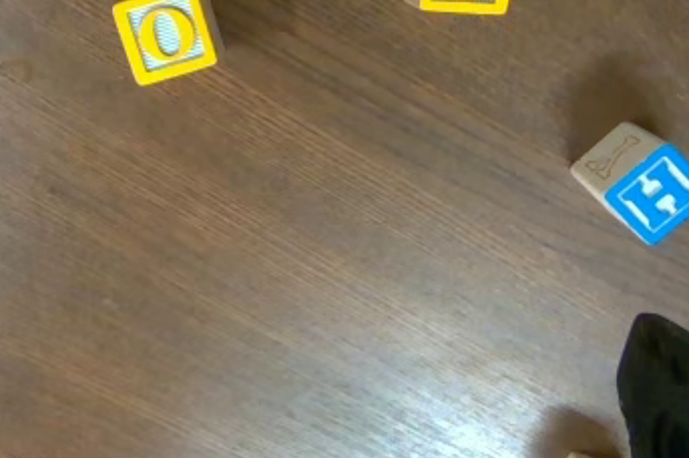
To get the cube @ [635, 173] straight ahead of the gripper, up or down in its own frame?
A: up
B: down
B: down
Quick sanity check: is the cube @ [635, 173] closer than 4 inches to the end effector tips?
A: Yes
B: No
B: No
